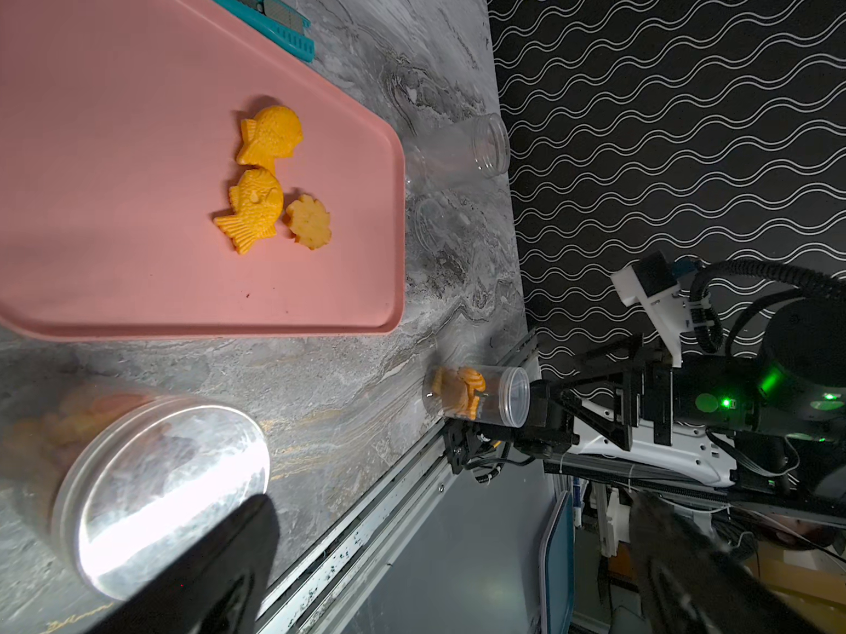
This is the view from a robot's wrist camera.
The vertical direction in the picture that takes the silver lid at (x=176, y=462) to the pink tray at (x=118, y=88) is up.
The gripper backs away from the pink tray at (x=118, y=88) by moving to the right.
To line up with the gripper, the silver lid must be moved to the right in this image.
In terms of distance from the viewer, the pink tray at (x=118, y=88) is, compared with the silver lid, farther.
